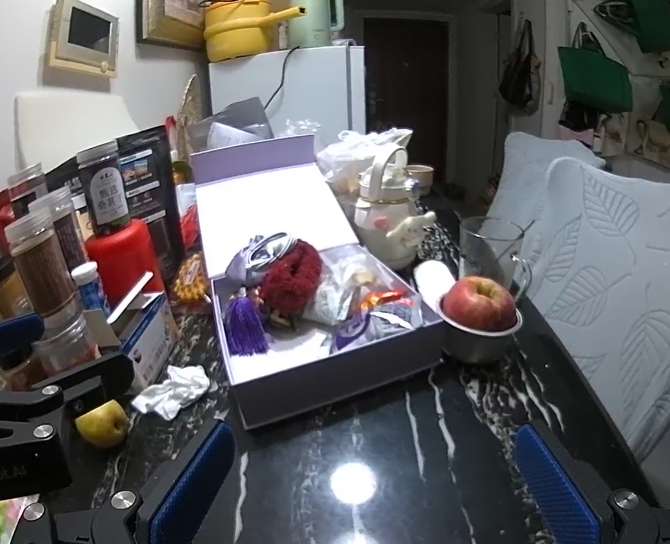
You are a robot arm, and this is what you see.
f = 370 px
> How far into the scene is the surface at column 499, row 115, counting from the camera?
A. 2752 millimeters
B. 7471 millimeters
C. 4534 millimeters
A. 2752 millimeters
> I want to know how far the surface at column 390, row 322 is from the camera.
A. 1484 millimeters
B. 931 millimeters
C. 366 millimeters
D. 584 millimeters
C. 366 millimeters
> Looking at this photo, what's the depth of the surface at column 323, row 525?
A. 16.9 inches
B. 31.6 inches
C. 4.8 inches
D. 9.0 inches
D. 9.0 inches
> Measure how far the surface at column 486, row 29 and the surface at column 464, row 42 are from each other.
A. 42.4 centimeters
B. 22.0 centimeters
A. 42.4 centimeters
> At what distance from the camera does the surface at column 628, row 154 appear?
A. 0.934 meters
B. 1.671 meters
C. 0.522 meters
B. 1.671 meters
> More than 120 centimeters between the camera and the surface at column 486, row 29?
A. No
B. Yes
B. Yes
